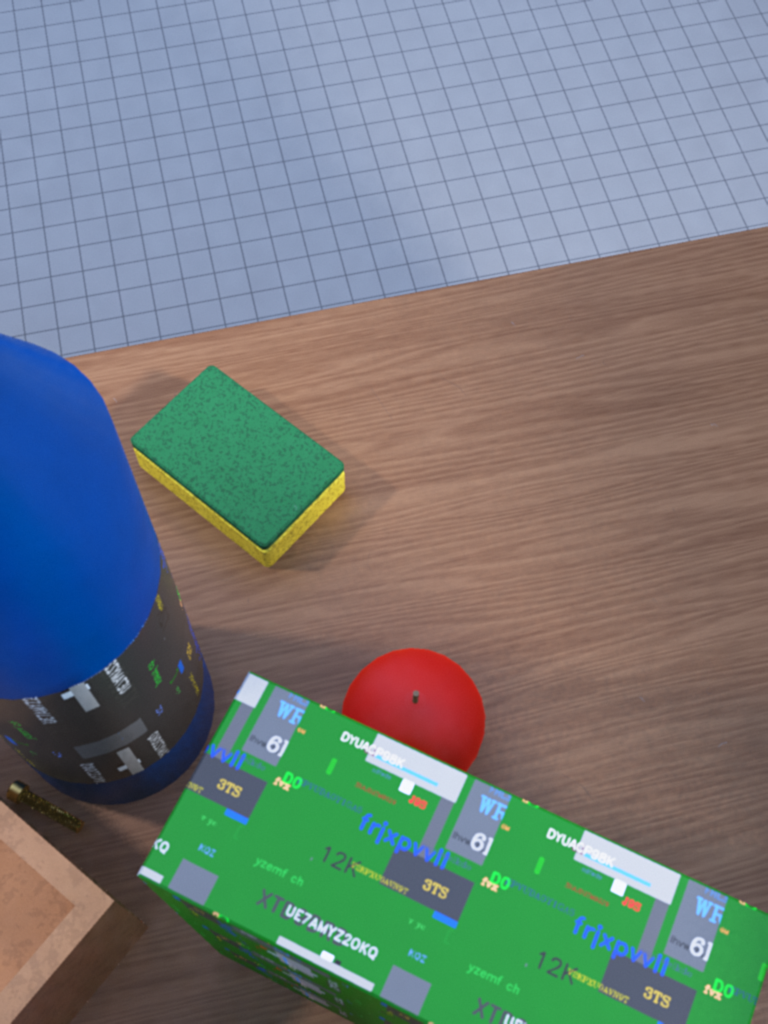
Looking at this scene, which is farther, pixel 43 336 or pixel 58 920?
pixel 43 336

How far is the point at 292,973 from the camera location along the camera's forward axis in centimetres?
38.1

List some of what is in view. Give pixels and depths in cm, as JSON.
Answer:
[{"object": "sponge", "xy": [239, 464], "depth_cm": 56.8}]

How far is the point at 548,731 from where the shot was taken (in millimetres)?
539

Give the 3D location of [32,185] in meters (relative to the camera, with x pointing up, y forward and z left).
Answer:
(0.416, 1.510, 0.447)

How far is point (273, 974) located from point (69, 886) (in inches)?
3.24

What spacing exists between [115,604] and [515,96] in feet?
4.519

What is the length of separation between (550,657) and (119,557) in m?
0.262

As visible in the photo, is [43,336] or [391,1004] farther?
[43,336]

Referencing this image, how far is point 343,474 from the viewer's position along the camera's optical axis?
57.5 centimetres

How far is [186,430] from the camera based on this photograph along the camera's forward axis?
57.6cm

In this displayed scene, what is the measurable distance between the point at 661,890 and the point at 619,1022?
0.117ft

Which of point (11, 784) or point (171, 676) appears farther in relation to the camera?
point (11, 784)

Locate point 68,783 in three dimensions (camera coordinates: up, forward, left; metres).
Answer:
(-0.112, 0.491, 0.131)

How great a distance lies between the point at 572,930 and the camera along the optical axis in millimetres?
314

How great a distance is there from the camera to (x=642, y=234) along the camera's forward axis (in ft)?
4.871

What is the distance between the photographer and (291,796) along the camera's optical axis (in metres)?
0.329

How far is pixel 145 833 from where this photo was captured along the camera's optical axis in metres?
0.517
